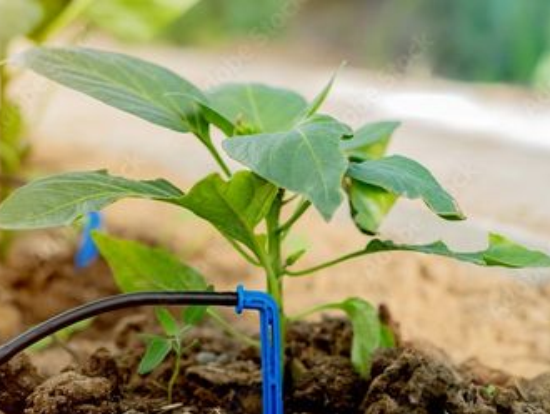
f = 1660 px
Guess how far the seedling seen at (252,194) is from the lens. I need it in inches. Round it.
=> 24
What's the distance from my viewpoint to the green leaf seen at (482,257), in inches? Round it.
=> 24
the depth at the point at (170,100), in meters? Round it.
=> 0.65
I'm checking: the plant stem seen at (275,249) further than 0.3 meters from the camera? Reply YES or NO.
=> YES.
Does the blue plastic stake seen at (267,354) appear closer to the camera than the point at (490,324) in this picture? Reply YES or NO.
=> YES.
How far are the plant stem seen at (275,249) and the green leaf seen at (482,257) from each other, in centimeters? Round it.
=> 8
